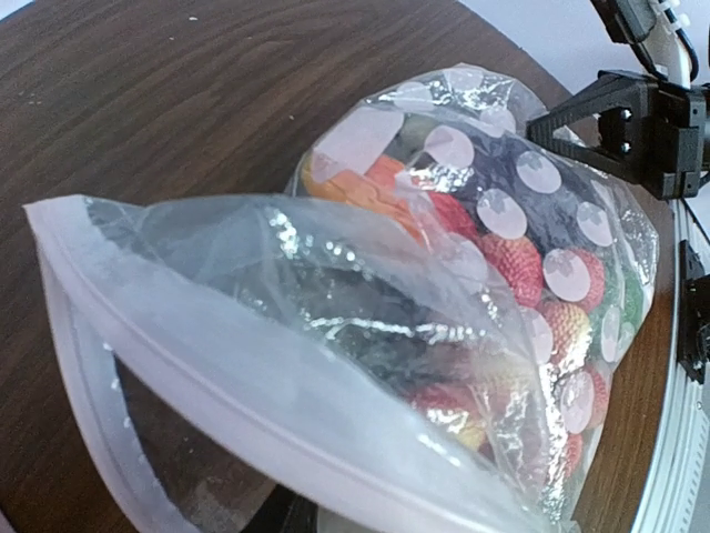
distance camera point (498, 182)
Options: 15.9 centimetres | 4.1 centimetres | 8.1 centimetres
15.9 centimetres

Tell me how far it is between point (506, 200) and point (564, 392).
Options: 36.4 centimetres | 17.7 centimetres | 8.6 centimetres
8.6 centimetres

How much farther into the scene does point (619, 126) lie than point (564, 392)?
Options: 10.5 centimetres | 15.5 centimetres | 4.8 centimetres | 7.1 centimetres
4.8 centimetres

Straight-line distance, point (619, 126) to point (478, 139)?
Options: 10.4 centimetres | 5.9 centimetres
10.4 centimetres

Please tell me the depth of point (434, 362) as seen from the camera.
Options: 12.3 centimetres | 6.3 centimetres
12.3 centimetres

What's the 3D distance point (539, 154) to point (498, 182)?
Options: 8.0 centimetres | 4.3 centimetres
4.3 centimetres

